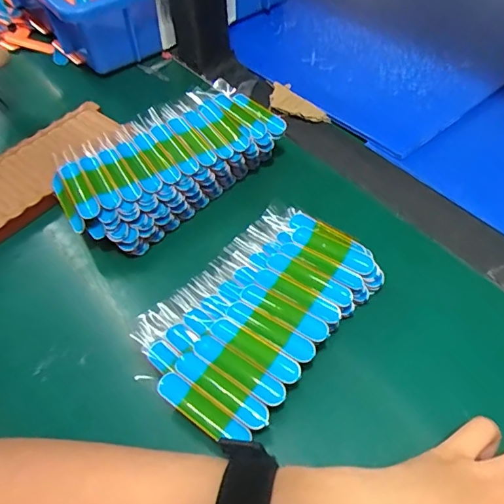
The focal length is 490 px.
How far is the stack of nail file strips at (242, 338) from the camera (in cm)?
31.7
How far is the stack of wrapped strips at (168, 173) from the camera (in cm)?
38.9
